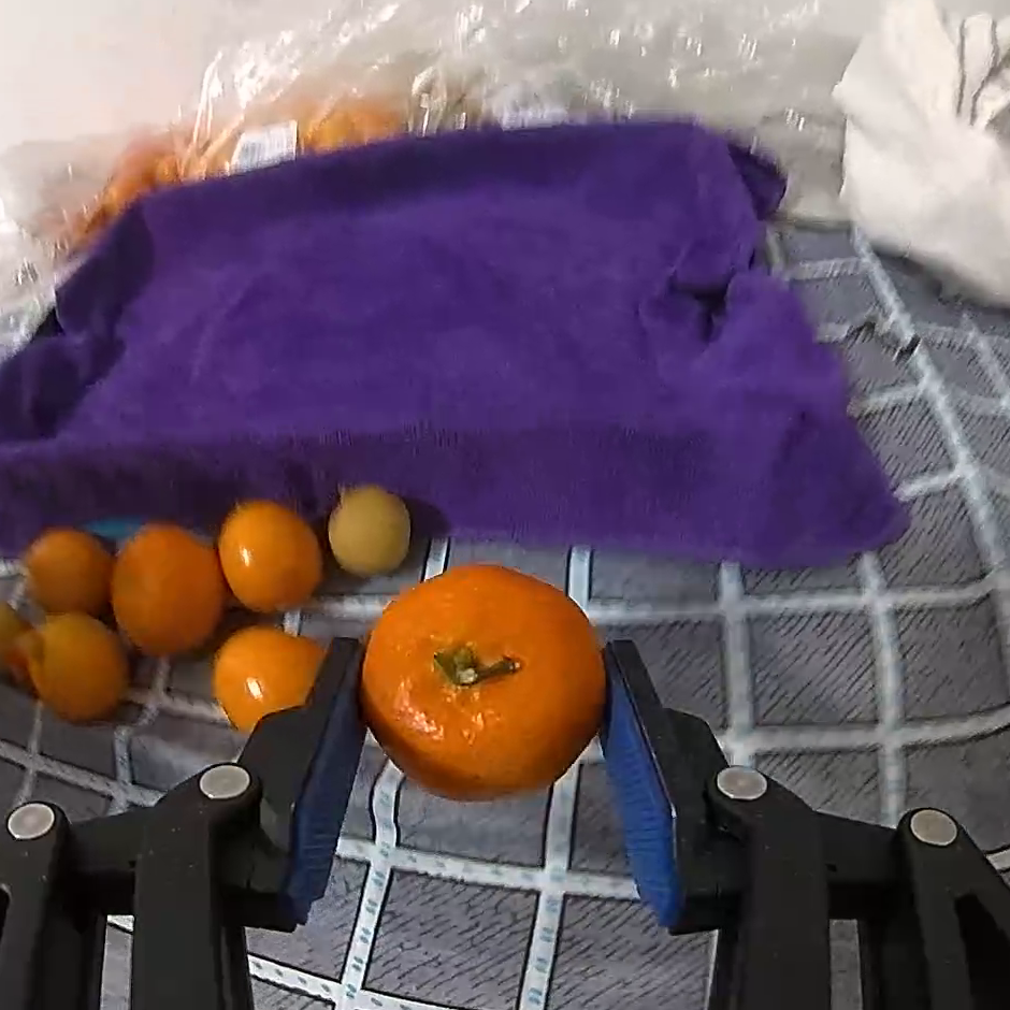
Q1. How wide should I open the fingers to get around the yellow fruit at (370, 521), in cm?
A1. 2.4 centimeters

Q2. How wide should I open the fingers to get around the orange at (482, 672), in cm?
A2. 3.9 centimeters

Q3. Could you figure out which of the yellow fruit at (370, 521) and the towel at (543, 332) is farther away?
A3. the towel

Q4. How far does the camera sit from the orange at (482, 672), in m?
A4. 0.097 meters

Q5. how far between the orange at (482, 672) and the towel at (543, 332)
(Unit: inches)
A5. 6.8 inches

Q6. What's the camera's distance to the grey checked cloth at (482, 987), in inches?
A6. 4.7 inches

